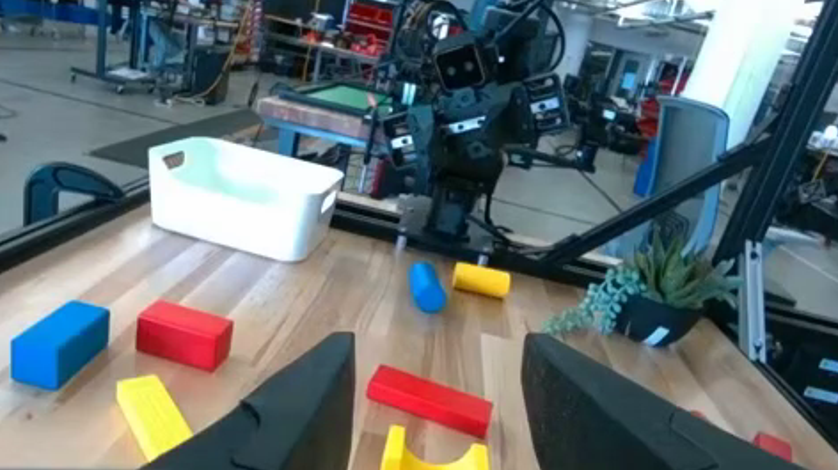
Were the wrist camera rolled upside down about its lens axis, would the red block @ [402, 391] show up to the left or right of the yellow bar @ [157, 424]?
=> left
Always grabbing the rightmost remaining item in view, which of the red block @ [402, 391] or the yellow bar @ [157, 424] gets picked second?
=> the yellow bar
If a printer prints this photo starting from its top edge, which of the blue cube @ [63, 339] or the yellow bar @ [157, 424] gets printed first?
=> the blue cube
